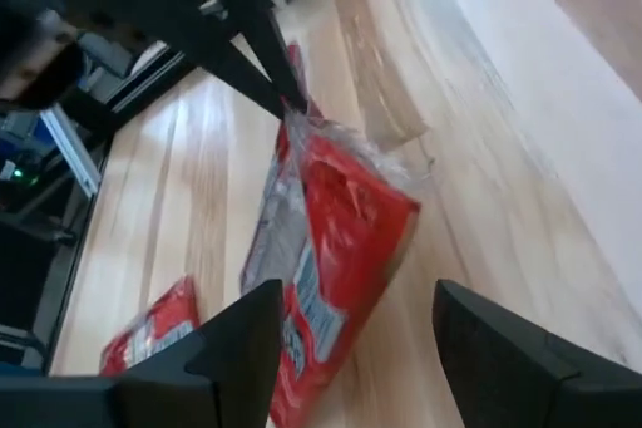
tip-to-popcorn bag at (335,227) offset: 0.7 cm left; 1.6 cm up; 1.0 cm forward.
